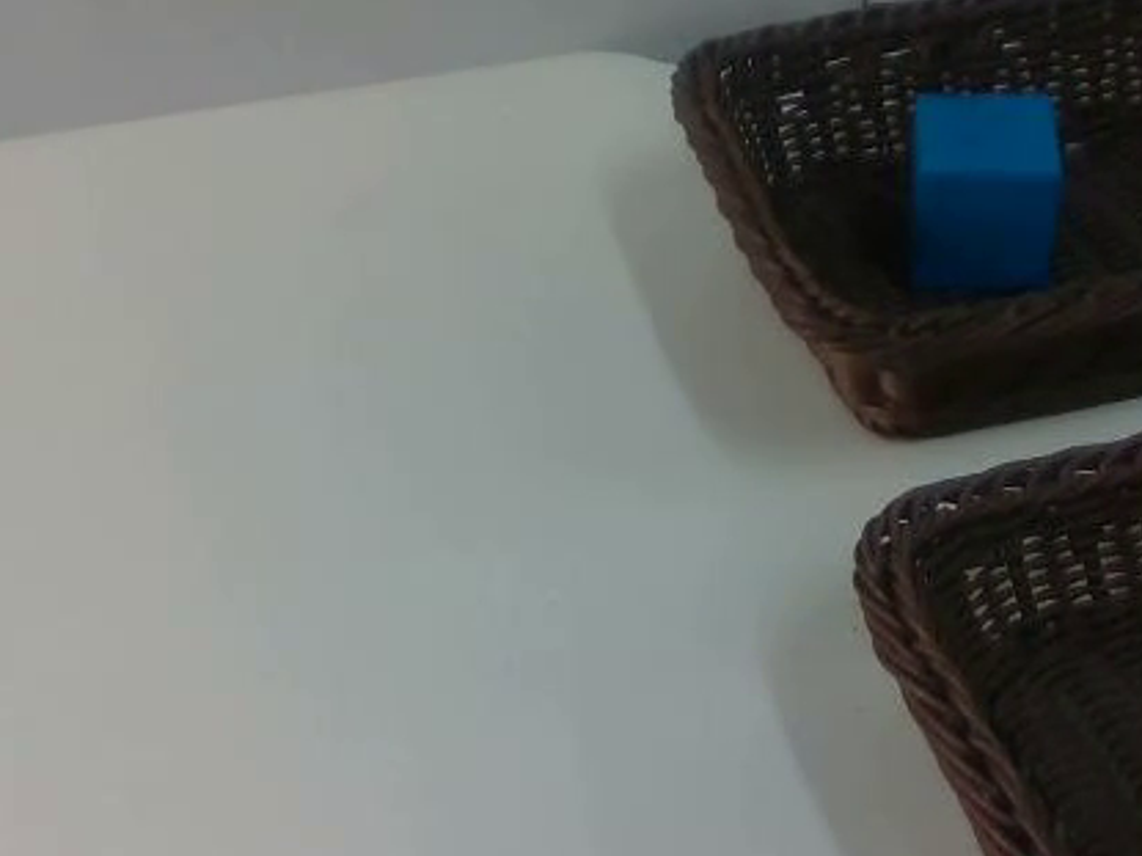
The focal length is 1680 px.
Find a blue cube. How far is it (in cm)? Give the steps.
Position in the image: (986, 161)
Edges: (909, 192), (1060, 192)
Span in pixels = 1060 - 909 = 151 px
True span ≈ 5.2 cm
Depth = focal length × true span / span in pixels = 1680 × 5.2 / 151 = 57.9 cm
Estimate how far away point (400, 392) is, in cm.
60.9
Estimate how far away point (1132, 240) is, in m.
0.644
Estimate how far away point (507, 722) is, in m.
0.505
